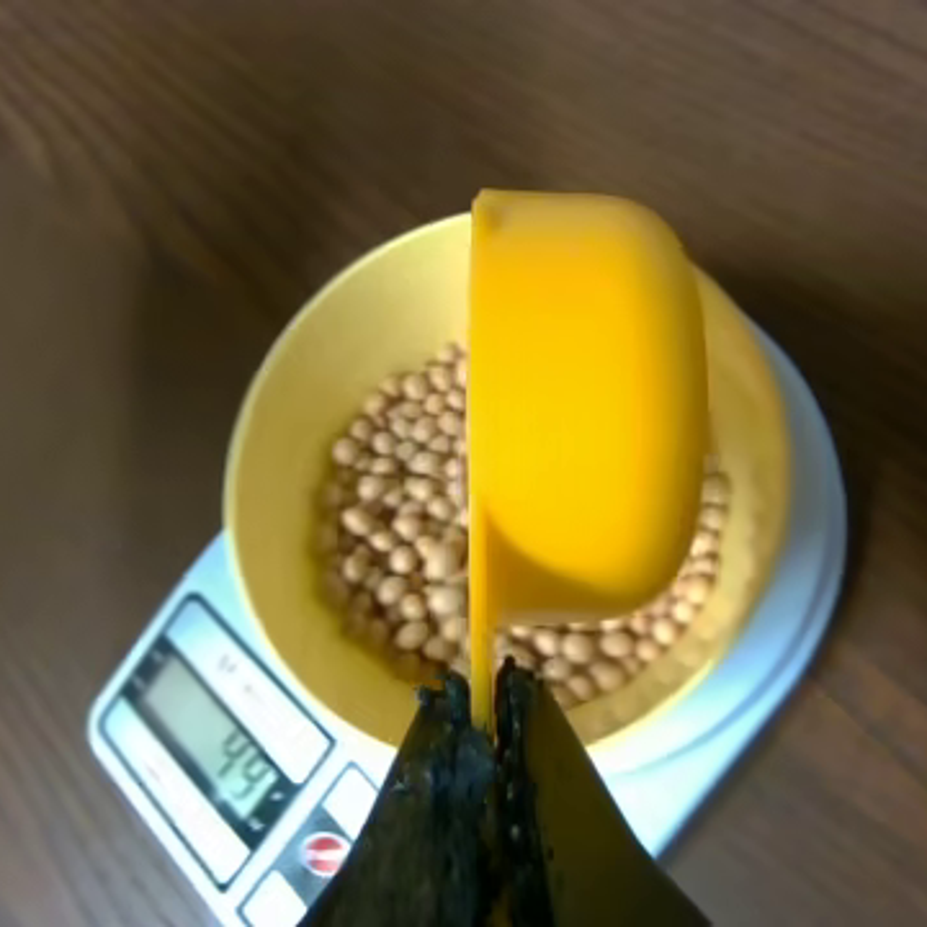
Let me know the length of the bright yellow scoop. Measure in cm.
The longest visible dimension of the bright yellow scoop is 5.6 centimeters.
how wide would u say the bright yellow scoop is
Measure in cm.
The width across the bright yellow scoop works out to 2.9 centimeters.
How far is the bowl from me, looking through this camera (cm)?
The camera sees the bowl at a depth of 20.7 centimeters.
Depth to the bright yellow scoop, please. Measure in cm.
Looking through the camera, the bright yellow scoop is about 10.1 centimeters away.
